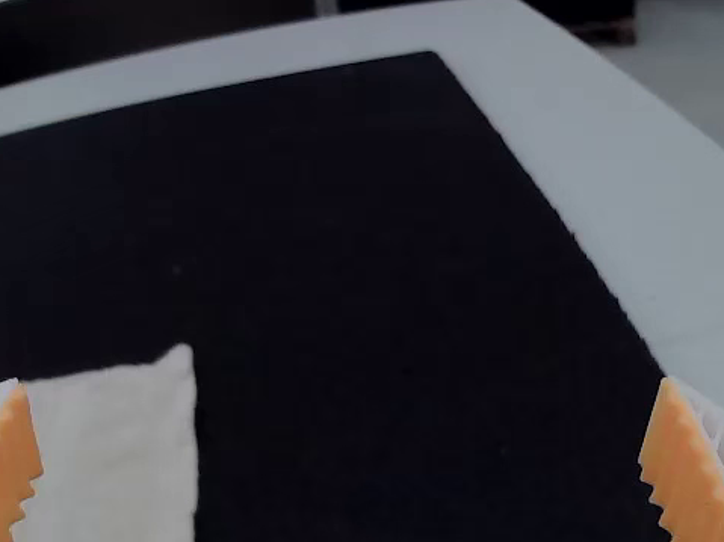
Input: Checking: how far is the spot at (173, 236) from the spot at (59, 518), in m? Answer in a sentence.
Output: The segment joining the spot at (173, 236) and the spot at (59, 518) has a length of 0.269 m.
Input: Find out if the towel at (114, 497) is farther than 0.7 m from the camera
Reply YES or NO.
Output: NO
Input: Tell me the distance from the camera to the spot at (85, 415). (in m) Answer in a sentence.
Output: In this image, the depth of the spot at (85, 415) is roughly 0.412 m.
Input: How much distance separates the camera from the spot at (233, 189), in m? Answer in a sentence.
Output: In this image, the depth of the spot at (233, 189) is roughly 0.634 m.
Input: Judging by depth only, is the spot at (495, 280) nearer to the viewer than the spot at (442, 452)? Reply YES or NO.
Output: NO
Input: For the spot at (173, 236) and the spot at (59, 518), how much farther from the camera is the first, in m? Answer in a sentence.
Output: The spot at (173, 236) sits deeper in the scene than the spot at (59, 518), by 0.229 m.
